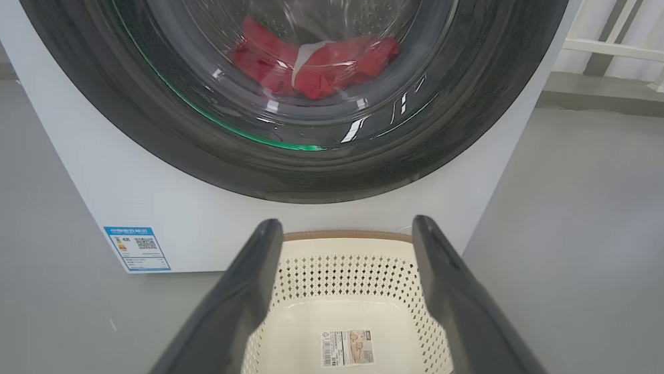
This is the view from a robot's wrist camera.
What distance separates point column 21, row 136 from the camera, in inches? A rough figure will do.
32
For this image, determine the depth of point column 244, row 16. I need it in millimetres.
383
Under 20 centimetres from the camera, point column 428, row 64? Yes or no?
No.
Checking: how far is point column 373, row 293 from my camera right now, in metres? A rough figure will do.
0.57
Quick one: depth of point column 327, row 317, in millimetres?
543
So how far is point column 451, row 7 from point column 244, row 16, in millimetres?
230
